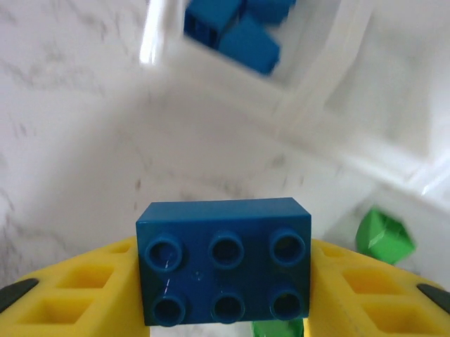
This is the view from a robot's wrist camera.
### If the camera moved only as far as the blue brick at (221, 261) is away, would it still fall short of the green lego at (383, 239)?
yes

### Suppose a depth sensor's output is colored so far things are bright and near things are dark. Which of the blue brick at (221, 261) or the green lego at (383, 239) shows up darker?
the blue brick

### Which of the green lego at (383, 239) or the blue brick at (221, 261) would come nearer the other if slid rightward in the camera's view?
the blue brick

